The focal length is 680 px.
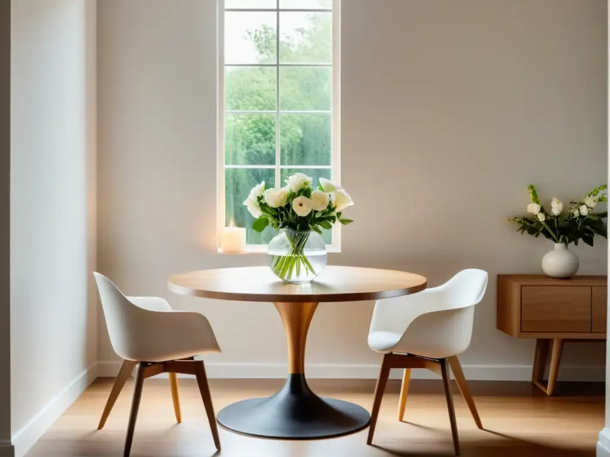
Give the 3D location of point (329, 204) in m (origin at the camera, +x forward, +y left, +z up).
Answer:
(2.83, -0.10, 0.10)

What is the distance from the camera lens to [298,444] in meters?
2.85

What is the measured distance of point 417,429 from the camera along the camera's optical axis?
10.1 ft

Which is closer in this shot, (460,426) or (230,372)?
(460,426)

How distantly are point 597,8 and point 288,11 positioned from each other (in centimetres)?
181

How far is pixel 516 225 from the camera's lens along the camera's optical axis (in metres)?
3.96

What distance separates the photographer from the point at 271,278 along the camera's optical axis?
3092mm

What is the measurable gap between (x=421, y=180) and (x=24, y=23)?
224 cm

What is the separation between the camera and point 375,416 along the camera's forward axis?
9.39 feet

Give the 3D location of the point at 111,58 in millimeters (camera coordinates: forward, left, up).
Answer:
(3939, 1127, 992)

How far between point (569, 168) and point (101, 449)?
2.94m

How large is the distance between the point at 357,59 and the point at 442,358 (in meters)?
1.88

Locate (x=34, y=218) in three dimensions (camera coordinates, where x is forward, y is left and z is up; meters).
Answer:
(2.91, 1.17, 0.04)

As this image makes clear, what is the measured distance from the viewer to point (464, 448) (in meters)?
2.84

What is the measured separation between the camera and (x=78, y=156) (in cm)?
359

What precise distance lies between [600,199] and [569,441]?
1.45 meters

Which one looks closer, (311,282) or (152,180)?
(311,282)

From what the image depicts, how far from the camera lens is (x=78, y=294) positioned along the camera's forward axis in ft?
11.9

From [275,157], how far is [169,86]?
2.46 ft

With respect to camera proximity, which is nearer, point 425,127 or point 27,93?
point 27,93

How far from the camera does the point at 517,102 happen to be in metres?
3.94
